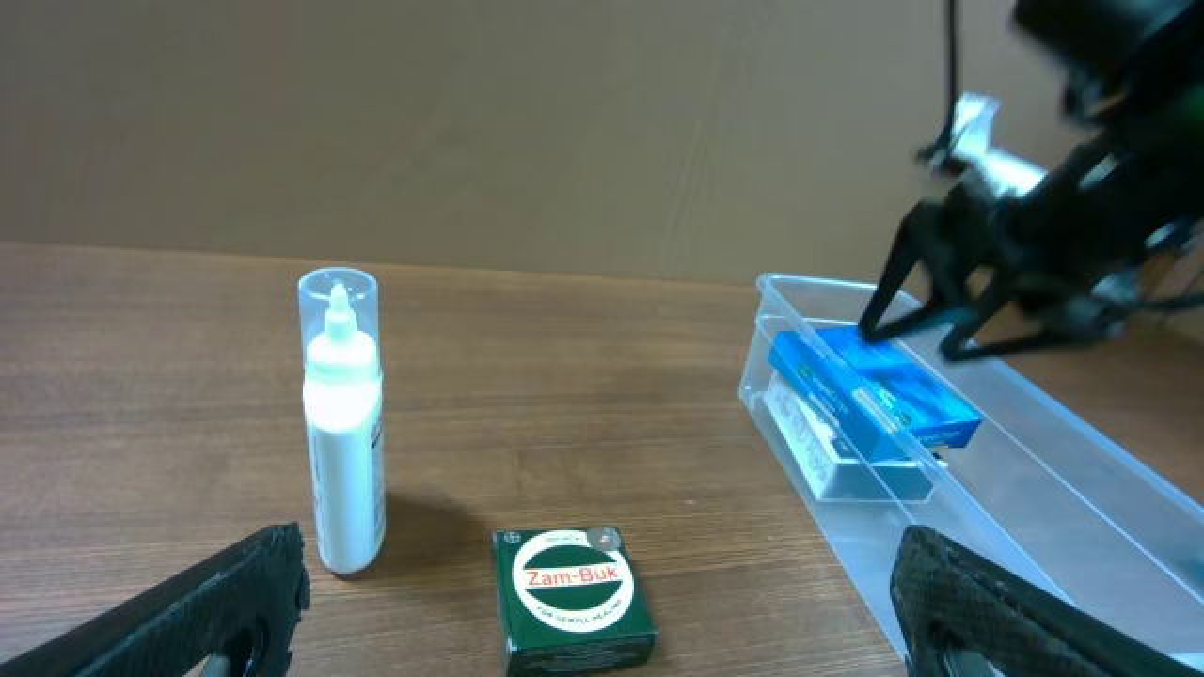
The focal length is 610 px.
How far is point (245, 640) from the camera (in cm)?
8.2
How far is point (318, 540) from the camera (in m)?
0.281
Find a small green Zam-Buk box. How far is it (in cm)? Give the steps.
Position in the image: (578, 629)
Endpoints: (498, 606), (643, 594)
Size in pixels = sqrt((643 - 498)**2 + (606 - 594)**2) = 145 px
Real size ~ 6.5 cm
Depth = focal length * real size / size in pixels = 610 * 6.5 / 145 = 27.3 cm
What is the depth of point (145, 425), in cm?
34.7
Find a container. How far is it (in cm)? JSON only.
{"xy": [1046, 499], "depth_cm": 35.2}
